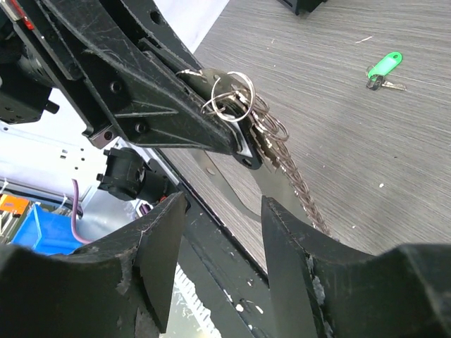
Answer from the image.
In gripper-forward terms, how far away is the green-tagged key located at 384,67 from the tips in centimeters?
27.7 centimetres

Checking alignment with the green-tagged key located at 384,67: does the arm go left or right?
right

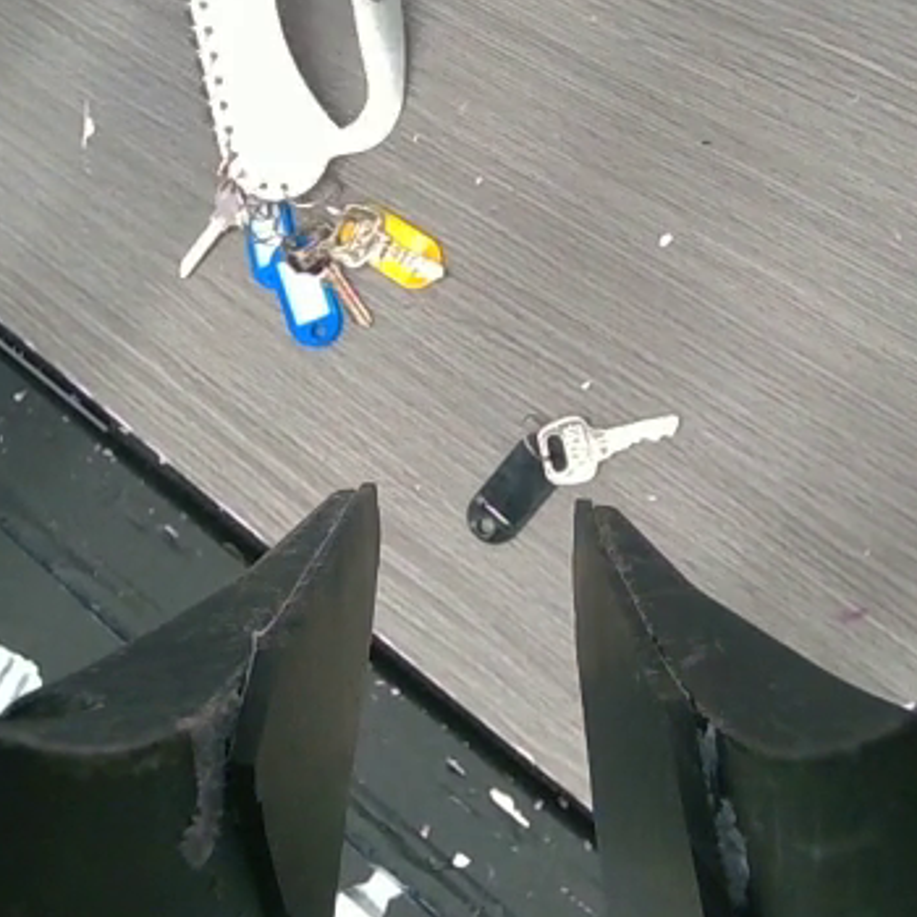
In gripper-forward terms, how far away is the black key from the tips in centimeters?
14.4 centimetres

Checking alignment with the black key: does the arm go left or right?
right

